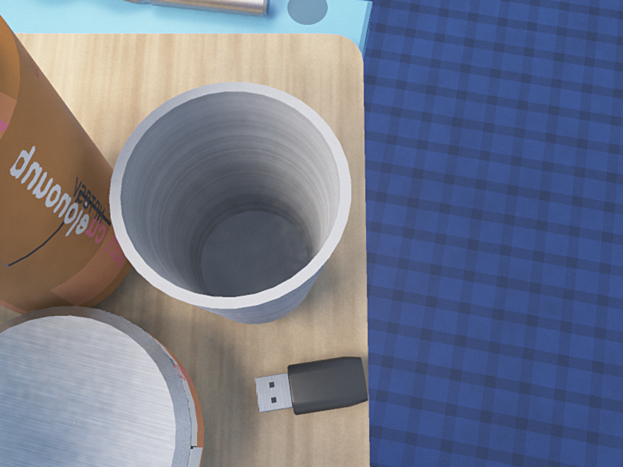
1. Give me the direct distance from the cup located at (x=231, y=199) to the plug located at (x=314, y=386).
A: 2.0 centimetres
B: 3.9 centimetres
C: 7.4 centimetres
C
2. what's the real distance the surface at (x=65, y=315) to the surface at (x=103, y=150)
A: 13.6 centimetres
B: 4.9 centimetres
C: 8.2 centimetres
C
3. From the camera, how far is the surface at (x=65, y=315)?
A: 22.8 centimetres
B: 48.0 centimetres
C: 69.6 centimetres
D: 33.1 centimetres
A
